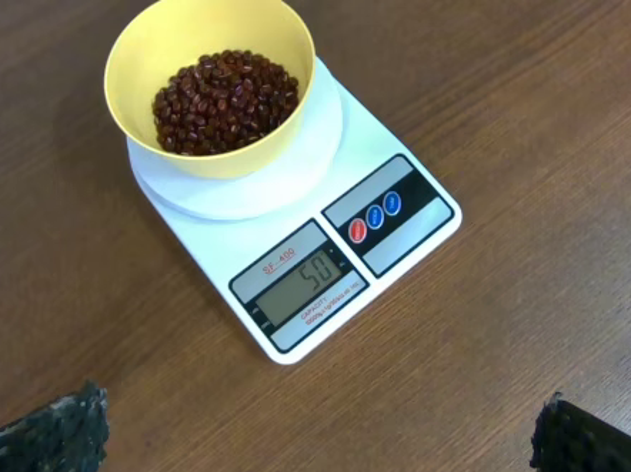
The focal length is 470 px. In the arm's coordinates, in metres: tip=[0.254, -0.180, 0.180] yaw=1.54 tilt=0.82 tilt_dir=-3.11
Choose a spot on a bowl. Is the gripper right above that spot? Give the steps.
Bowl: at (186, 29)
Where the gripper would land: (346, 428)
Error right in the image ≈ -0.098 m
Error up in the image ≈ 0.235 m
Image right, in the arm's axes = (cos(yaw), sin(yaw)) = (cos(1.54), sin(1.54)) = (0.031, 1.000)
Image up, in the arm's axes = (-sin(yaw), cos(yaw)) = (-1.000, 0.031)
Move = error right * image right + error up * image up = -0.098 * (0.031, 1.000) + 0.235 * (-1.000, 0.031) = (-0.238, -0.091) m
Goal = tip + move = (0.254, -0.180) + (-0.238, -0.091) = (0.016, -0.271) m
Distance to move = sqrt((-0.238)^2 + (-0.091)^2) = 0.255 m
Lined up (within 0.02 m)? 0.255 >= 0.02, so no
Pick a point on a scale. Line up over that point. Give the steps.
Scale: at (303, 234)
Where the gripper would land: (346, 428)
Error right in the image ≈ -0.026 m
Error up in the image ≈ 0.114 m
Image right, in the arm's axes = (cos(yaw), sin(yaw)) = (cos(1.54), sin(1.54)) = (0.031, 1.000)
Image up, in the arm's axes = (-sin(yaw), cos(yaw)) = (-1.000, 0.031)
Move = error right * image right + error up * image up = -0.026 * (0.031, 1.000) + 0.114 * (-1.000, 0.031) = (-0.115, -0.022) m
Goal = tip + move = (0.254, -0.180) + (-0.115, -0.022) = (0.139, -0.202) m
Distance to move = sqrt((-0.115)^2 + (-0.022)^2) = 0.117 m
Lined up to begin with (within 0.02 m)? 0.117 >= 0.02, so no
